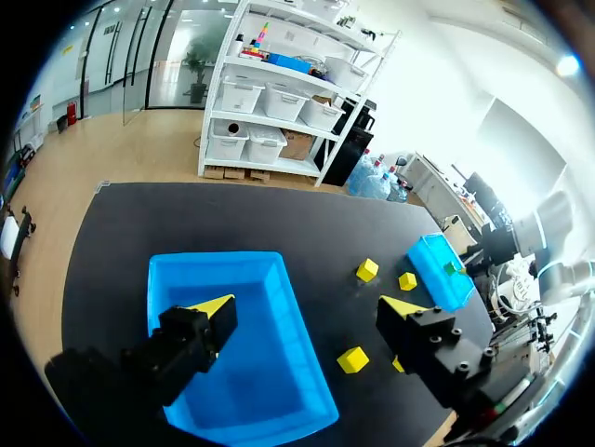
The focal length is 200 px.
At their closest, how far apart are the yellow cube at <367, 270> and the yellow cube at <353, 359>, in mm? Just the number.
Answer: 149
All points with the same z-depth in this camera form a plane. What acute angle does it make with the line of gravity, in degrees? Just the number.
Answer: 42
